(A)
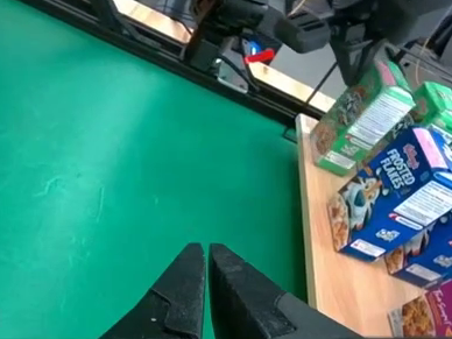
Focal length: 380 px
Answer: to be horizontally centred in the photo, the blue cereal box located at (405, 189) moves left.
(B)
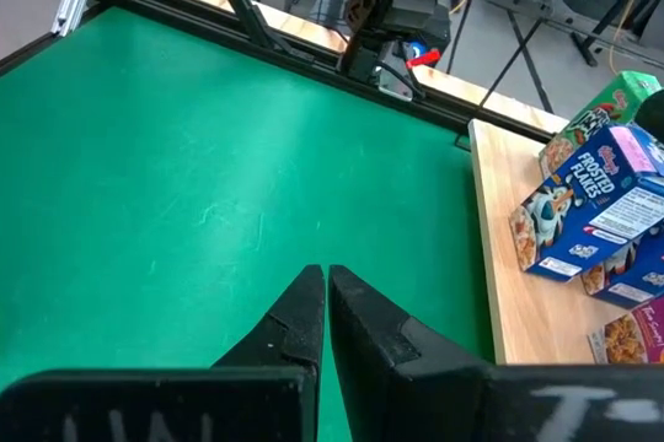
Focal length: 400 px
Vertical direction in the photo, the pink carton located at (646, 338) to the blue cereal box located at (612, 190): up.
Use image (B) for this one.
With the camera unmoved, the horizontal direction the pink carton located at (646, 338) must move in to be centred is left.
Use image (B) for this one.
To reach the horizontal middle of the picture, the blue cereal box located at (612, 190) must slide left.
